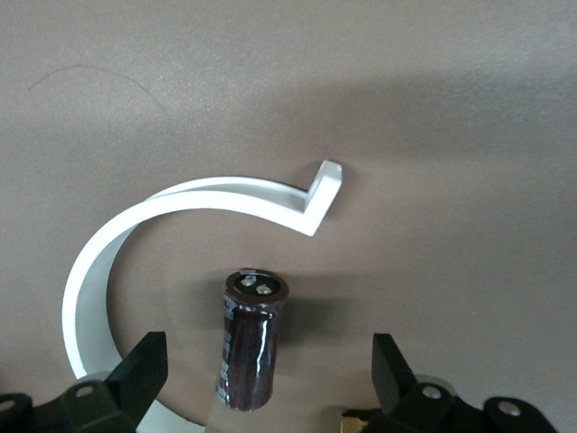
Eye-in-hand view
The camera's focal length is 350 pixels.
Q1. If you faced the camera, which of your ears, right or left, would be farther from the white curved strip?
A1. Left.

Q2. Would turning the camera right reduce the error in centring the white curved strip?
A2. No.

